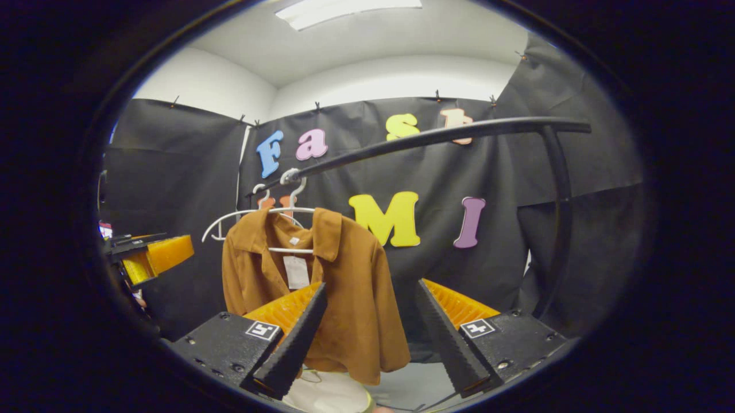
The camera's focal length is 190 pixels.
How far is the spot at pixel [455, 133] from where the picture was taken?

16.1 centimetres

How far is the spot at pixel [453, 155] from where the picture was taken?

84.7 centimetres

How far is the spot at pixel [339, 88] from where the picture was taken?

129.7 centimetres

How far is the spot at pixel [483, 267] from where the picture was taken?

77.9 centimetres

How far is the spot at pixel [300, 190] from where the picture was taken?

36.3 centimetres

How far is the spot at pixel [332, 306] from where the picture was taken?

32.3 centimetres

